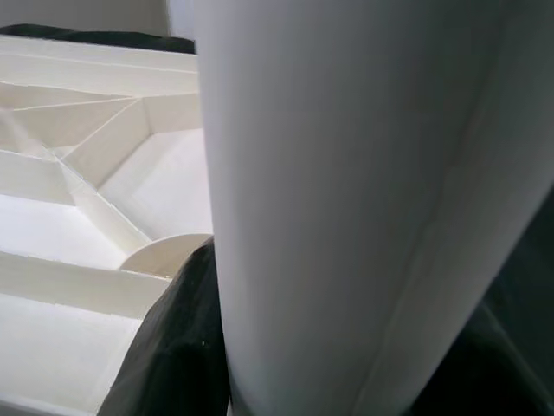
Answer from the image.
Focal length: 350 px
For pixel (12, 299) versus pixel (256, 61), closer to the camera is pixel (256, 61).
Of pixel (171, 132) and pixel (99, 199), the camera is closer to pixel (99, 199).
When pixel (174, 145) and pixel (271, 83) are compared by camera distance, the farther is pixel (174, 145).
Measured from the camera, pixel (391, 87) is 0.038 m away.
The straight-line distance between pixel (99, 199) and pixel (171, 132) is 0.091 m.
